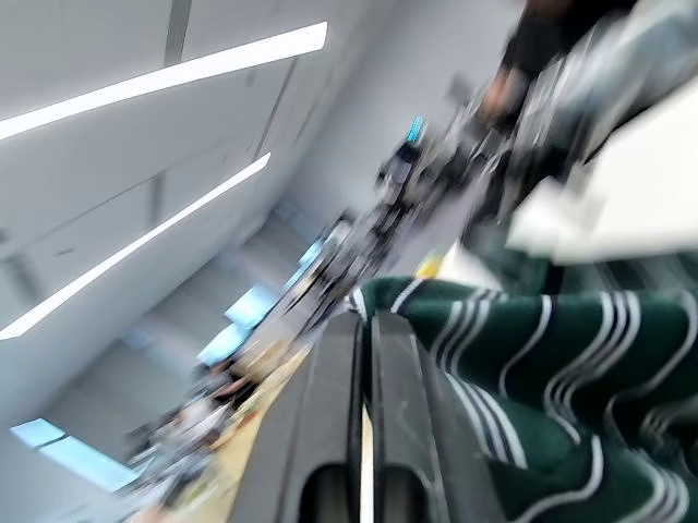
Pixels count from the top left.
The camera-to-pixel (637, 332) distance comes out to 9.3 cm.
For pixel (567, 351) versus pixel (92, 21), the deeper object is pixel (92, 21).
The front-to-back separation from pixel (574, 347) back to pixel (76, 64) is 165.8 cm.
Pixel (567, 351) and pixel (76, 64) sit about 257.1 cm from each other.
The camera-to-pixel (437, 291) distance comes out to 9.9 cm.
